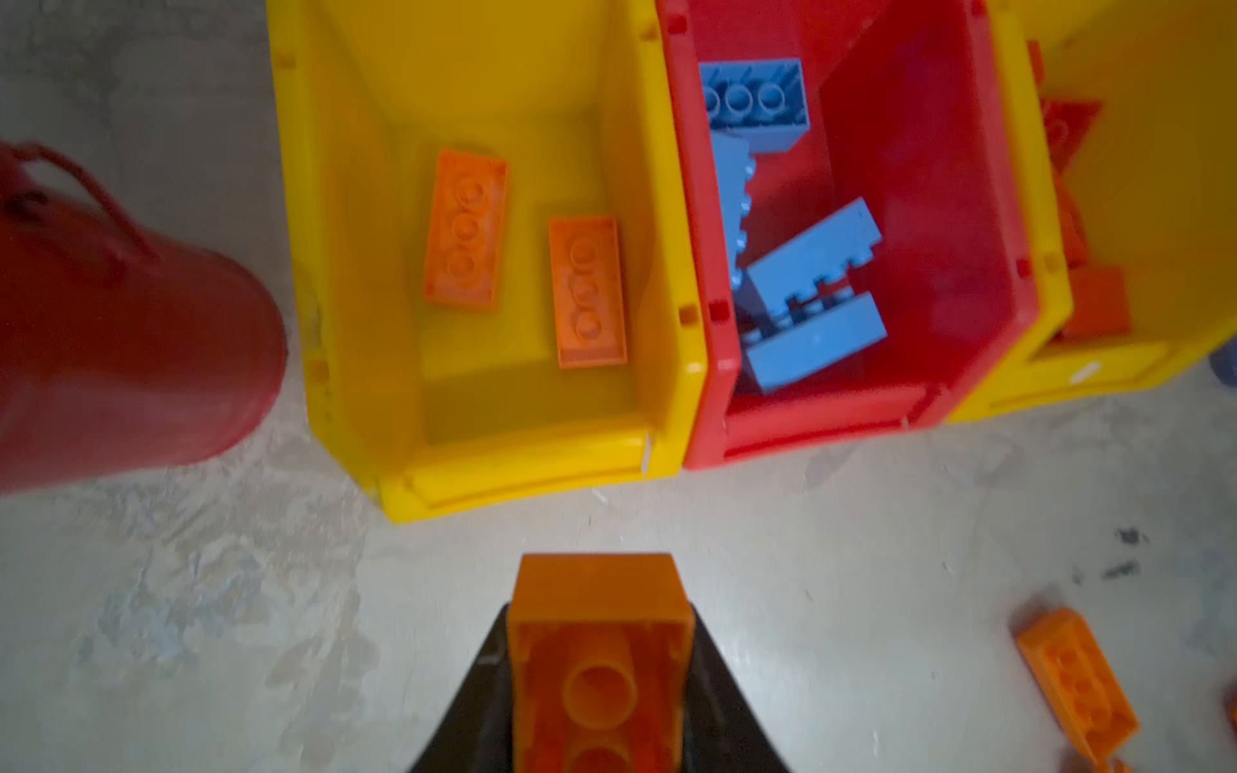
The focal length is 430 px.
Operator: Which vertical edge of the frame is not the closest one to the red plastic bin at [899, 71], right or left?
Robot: left
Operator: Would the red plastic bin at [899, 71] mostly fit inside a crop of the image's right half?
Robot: yes
